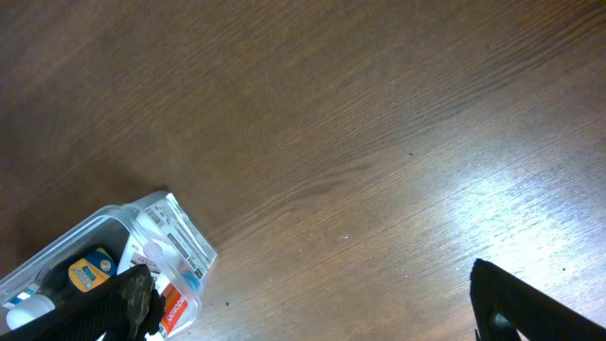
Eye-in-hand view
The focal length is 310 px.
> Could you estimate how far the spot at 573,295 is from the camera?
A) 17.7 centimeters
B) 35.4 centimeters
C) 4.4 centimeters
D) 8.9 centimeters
B
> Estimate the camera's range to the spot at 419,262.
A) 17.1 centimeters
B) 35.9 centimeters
B
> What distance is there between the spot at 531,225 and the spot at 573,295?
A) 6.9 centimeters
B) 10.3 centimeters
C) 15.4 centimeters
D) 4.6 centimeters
B
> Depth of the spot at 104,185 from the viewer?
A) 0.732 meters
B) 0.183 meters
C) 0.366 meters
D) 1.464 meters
C
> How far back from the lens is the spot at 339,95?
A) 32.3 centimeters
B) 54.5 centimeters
A
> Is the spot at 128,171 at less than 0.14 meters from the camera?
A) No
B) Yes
A
